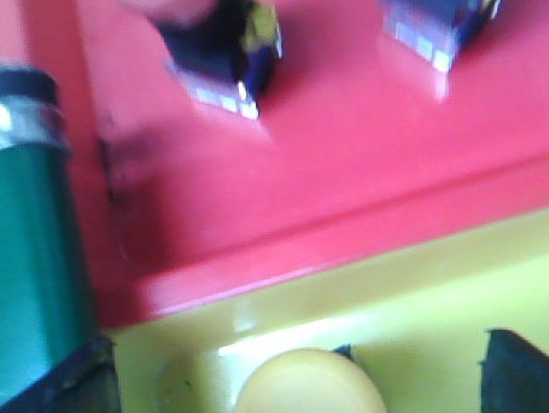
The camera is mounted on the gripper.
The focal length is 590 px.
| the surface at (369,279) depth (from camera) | 0.203 m. |
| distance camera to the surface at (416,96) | 0.231 m. |
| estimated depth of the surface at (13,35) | 0.241 m. |
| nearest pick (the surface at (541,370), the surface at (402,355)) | The surface at (541,370). |
